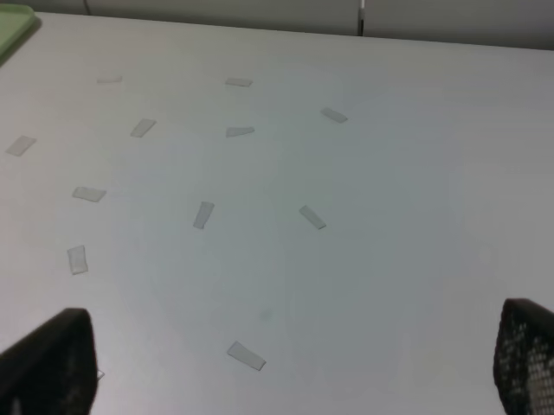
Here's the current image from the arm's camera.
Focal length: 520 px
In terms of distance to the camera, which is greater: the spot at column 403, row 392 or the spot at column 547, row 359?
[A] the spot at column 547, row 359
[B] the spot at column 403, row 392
[B] the spot at column 403, row 392
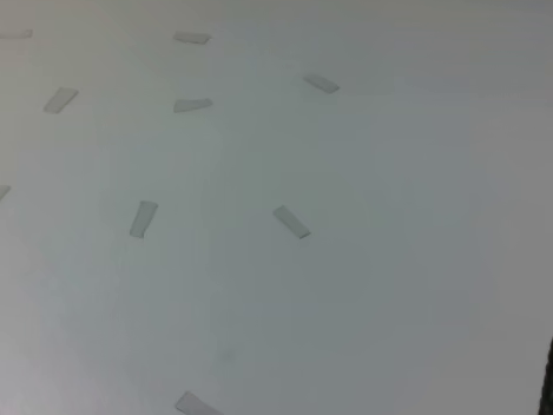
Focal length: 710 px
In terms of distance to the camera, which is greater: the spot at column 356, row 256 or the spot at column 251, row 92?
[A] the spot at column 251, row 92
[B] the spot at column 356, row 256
[A] the spot at column 251, row 92
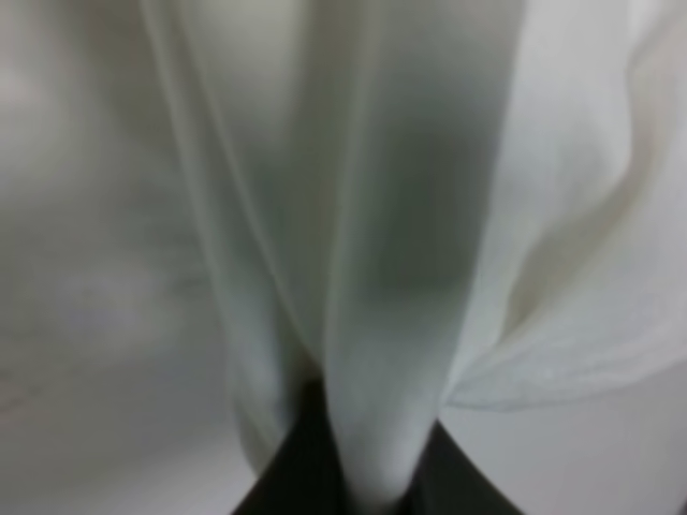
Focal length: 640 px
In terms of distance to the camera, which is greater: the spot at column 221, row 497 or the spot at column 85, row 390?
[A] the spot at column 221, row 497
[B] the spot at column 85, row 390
[A] the spot at column 221, row 497
